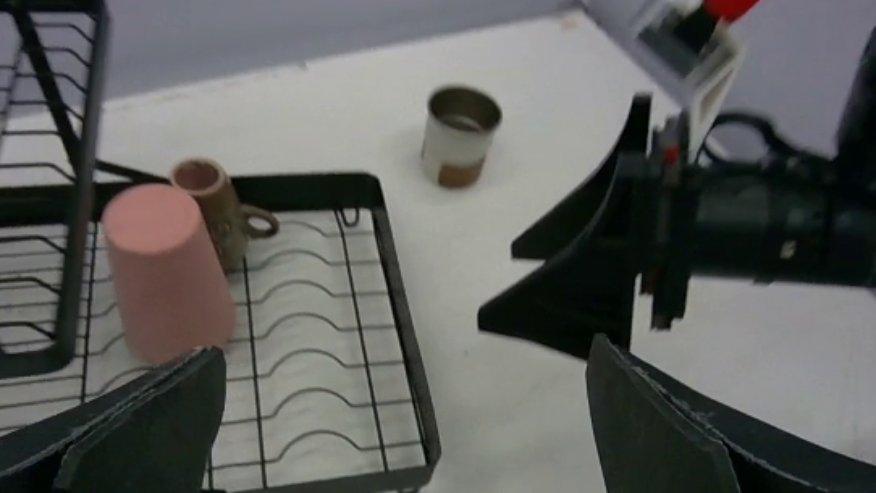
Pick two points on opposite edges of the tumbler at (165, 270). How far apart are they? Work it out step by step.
Actual size ~ 6.7 cm
Endpoints: (113, 284), (215, 258)
Size in the image = sqrt((215 - 113)**2 + (284 - 258)**2) = 105 px
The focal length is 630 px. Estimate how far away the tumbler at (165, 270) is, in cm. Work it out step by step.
Distance from the camera = focal length * actual size / size in the image = 630 * 6.7 / 105 = 40.2 cm
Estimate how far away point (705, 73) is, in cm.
26.9
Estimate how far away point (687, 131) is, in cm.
27.8
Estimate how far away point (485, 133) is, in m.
0.622
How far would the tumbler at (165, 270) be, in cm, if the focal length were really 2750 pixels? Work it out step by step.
Distance from the camera = focal length * actual size / size in the image = 2750 * 6.7 / 105 = 175.5 cm
